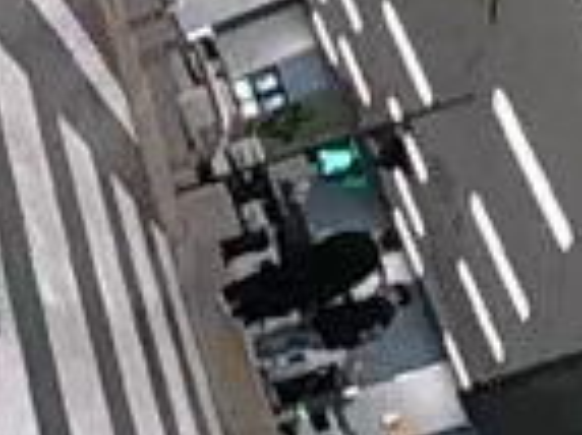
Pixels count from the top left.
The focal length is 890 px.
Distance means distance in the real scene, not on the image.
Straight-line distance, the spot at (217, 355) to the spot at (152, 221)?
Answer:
~4.5 ft
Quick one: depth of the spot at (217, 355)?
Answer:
~23.5 ft
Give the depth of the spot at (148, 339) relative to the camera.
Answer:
~16.0 ft
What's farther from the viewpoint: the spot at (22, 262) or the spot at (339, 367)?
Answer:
the spot at (339, 367)
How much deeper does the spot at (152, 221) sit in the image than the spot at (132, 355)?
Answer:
~6.9 ft
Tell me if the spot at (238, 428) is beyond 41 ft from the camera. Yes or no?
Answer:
no
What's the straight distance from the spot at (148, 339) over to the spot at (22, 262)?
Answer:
~5.7 ft
